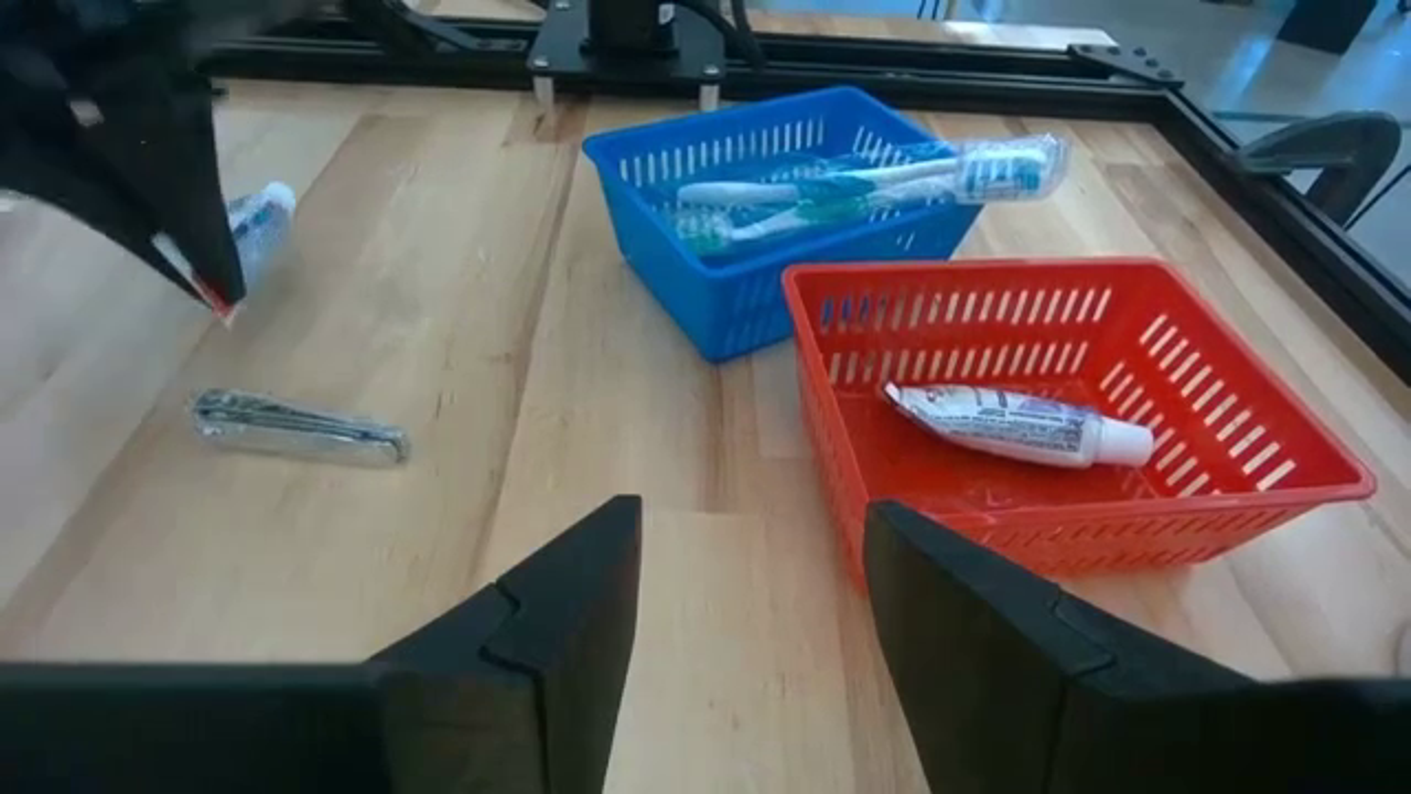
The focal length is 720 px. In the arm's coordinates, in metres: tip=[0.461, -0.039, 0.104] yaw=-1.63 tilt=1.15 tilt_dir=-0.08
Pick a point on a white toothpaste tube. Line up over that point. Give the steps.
White toothpaste tube: pixel (1002, 422)
Spot straight below the gripper: (717, 782)
Error right in the image: about 0.102 m
Error up in the image: about 0.112 m
Image right, in the arm's axes = (cos(yaw), sin(yaw)) = (cos(-1.63), sin(-1.63)) = (-0.059, -0.998)
Image up, in the arm's axes = (-sin(yaw), cos(yaw)) = (0.998, -0.059)
Move = error right * image right + error up * image up = 0.102 * (-0.059, -0.998) + 0.112 * (0.998, -0.059) = (0.106, -0.108) m
Goal = tip + move = (0.461, -0.039) + (0.106, -0.108) = (0.567, -0.147) m
Length of the move = sqrt(0.106^2 + (-0.108)^2) = 0.151 m
Lined up before moving (within 0.02 m)? 0.151 >= 0.02, so no
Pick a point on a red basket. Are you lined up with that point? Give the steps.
Red basket: pixel (1090, 331)
Spot straight below the gripper: (717, 782)
Error right in the image: about 0.149 m
Error up in the image: about 0.159 m
Image right, in the arm's axes = (cos(yaw), sin(yaw)) = (cos(-1.63), sin(-1.63)) = (-0.059, -0.998)
Image up, in the arm's axes = (-sin(yaw), cos(yaw)) = (0.998, -0.059)
Move = error right * image right + error up * image up = 0.149 * (-0.059, -0.998) + 0.159 * (0.998, -0.059) = (0.150, -0.158) m
Goal = tip + move = (0.461, -0.039) + (0.150, -0.158) = (0.611, -0.197) m
Length of the move = sqrt(0.150^2 + (-0.158)^2) = 0.218 m
Lined up (within 0.02 m)? 0.218 >= 0.02, so no
